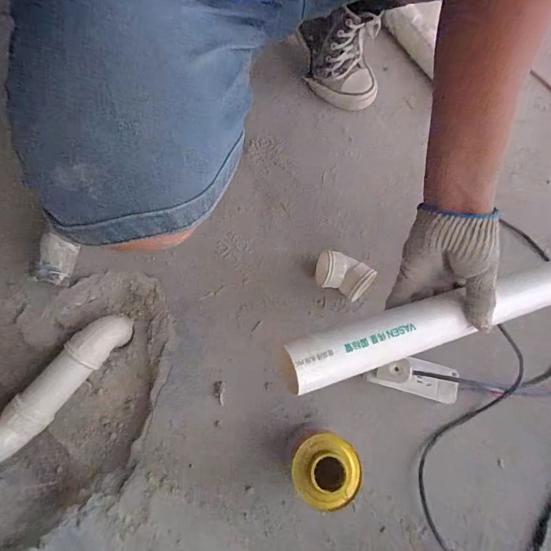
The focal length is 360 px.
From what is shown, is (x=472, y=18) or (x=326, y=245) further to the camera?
(x=326, y=245)

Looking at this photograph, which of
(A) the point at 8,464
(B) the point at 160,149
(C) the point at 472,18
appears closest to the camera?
(B) the point at 160,149

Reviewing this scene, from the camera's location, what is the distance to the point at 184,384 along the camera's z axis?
518 millimetres

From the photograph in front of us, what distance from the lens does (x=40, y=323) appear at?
1.731 ft

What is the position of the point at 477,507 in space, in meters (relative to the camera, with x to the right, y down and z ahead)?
(0.272, 0.313, 0.486)

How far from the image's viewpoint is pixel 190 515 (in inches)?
18.14

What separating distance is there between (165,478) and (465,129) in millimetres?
526

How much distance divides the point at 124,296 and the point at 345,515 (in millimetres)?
444

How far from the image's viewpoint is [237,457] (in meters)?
0.50

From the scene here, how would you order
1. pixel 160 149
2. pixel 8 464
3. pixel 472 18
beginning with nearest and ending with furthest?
pixel 160 149 → pixel 472 18 → pixel 8 464

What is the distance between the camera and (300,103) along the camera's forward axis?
62.3cm

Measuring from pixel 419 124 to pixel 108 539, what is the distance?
2.476 feet

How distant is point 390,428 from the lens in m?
0.51

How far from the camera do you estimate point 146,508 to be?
45.0cm

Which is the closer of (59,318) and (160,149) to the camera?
(160,149)

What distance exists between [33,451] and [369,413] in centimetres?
47.7

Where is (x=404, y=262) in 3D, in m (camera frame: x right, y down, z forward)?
(0.137, -0.014, 0.384)

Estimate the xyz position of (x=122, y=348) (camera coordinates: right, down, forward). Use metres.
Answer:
(-0.232, 0.111, 0.547)

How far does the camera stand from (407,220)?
23.52 inches

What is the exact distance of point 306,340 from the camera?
32.1 centimetres

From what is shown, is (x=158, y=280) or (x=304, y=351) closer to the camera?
(x=304, y=351)

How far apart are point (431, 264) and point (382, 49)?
517 mm

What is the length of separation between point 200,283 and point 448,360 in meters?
0.38
